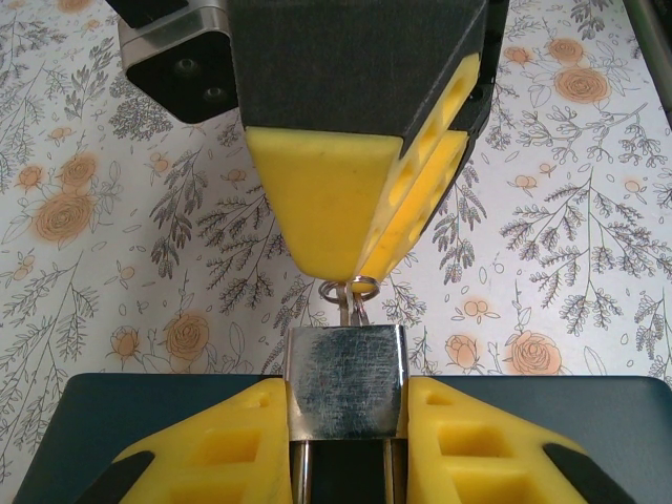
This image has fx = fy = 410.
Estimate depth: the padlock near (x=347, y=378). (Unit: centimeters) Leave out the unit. 9.1
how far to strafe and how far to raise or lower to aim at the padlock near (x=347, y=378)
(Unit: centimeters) left 0.0 / up 0.7
